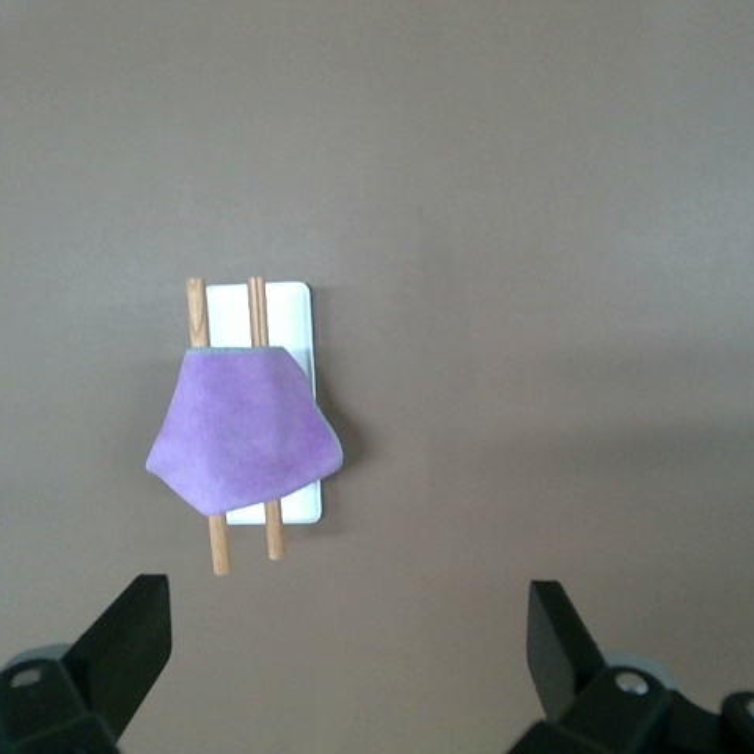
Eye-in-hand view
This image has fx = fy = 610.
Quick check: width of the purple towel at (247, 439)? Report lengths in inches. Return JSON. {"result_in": 6.0}
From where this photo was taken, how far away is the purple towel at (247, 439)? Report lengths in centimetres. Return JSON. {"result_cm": 49.0}
